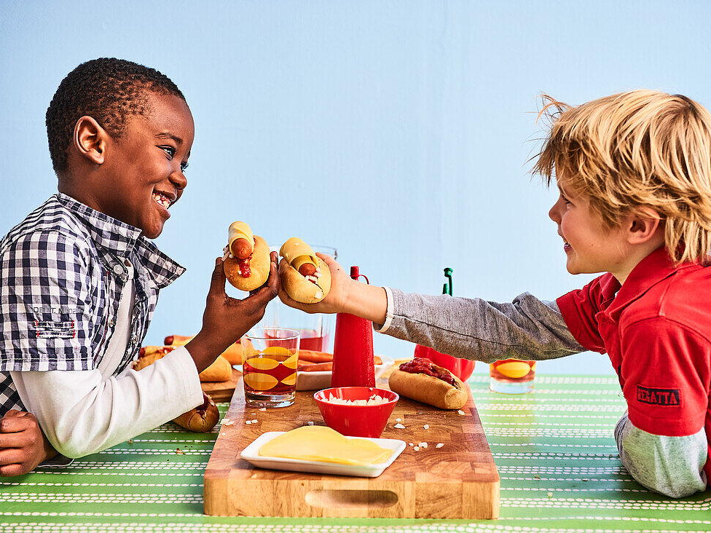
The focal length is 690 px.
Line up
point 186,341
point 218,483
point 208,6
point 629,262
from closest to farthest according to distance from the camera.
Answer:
point 218,483, point 629,262, point 186,341, point 208,6

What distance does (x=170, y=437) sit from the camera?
1.08 metres

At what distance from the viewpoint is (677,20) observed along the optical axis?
2.68 metres

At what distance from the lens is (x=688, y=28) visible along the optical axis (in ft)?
8.80

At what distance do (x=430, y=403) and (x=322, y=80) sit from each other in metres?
1.90

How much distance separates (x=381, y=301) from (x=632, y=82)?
6.78ft

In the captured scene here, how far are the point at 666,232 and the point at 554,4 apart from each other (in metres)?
2.13

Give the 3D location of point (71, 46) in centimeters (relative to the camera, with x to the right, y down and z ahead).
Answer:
(-110, -85, 268)

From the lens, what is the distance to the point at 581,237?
957 millimetres

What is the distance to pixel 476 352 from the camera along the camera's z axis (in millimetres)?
1142

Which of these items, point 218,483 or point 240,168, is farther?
point 240,168

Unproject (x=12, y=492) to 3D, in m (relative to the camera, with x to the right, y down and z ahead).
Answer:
(-0.42, 0.27, 0.84)

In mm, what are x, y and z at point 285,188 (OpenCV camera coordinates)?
(-282, -315, 2796)

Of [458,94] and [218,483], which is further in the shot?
[458,94]

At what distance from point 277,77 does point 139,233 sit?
72.2 inches

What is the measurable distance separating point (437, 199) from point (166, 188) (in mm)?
1828

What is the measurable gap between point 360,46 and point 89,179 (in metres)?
1.89

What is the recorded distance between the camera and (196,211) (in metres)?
2.81

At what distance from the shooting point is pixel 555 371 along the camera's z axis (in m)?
2.95

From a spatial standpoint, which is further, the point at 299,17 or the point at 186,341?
the point at 299,17

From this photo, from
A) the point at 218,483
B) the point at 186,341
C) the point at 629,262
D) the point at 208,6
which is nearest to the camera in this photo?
the point at 218,483

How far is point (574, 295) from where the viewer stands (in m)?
1.13

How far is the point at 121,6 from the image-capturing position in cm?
267
